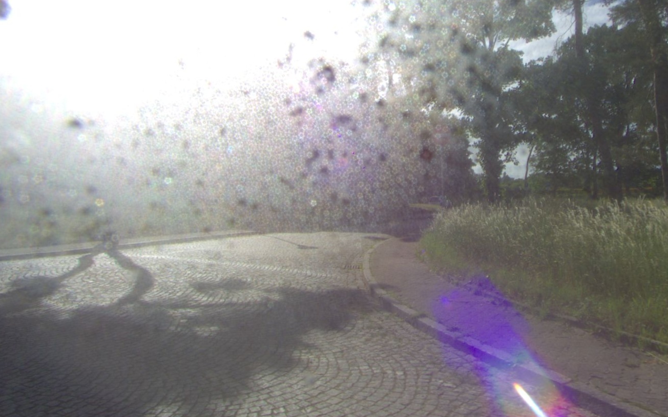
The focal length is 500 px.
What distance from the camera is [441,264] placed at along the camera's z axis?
9406 mm

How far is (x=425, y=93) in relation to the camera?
16.1 metres

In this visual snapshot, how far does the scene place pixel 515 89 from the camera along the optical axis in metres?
16.2

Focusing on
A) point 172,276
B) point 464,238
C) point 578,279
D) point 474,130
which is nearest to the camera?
point 578,279

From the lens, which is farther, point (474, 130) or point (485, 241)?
point (474, 130)

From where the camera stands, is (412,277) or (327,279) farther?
(327,279)

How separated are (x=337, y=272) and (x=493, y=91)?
1056cm

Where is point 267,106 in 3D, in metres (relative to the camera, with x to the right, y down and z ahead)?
(-5.55, -8.37, 43.59)

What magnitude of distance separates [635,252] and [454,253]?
3968 millimetres

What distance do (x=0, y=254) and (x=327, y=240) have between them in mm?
9104

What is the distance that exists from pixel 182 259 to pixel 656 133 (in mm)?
41473

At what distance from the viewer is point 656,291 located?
5130 millimetres

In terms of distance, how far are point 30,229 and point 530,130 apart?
1943cm

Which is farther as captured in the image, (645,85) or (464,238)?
(645,85)

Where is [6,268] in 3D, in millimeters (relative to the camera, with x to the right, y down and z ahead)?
(-6843, 1218, 11389)

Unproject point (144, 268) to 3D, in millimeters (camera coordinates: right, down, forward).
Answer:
(-3920, 1198, 11000)

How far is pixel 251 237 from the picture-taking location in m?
18.8

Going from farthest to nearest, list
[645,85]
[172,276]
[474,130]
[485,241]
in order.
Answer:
1. [645,85]
2. [474,130]
3. [172,276]
4. [485,241]

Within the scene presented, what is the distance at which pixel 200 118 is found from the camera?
1644 inches

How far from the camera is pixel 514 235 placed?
847 centimetres

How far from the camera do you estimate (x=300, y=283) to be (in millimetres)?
9227

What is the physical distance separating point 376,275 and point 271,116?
3618 cm

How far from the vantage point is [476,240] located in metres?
9.13
